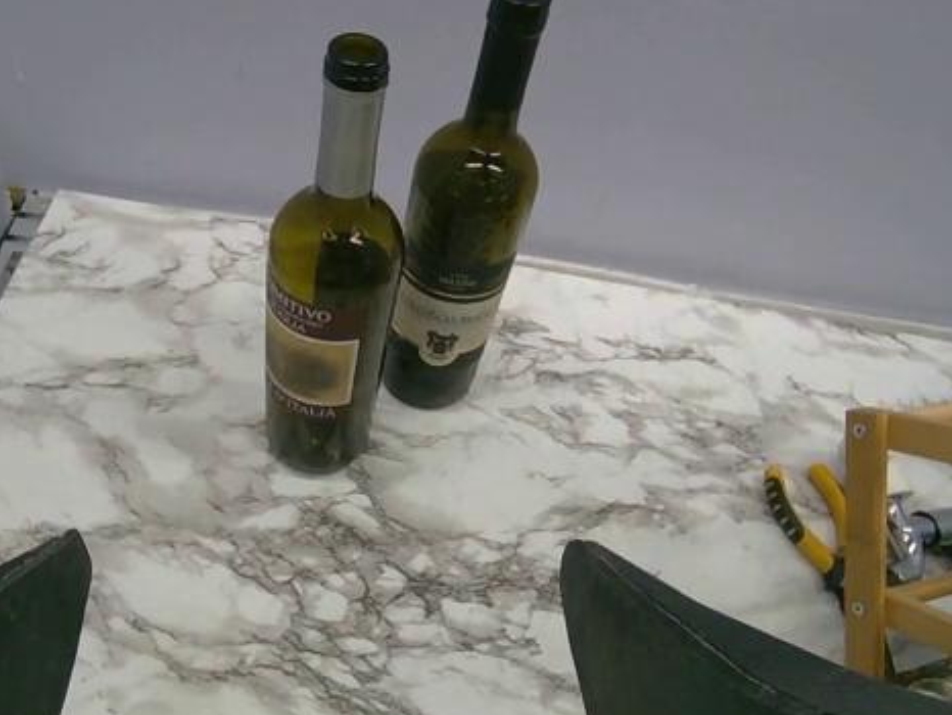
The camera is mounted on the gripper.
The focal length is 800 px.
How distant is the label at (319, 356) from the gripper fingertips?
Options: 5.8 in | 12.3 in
12.3 in
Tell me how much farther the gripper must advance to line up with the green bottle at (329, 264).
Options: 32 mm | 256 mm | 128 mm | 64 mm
256 mm
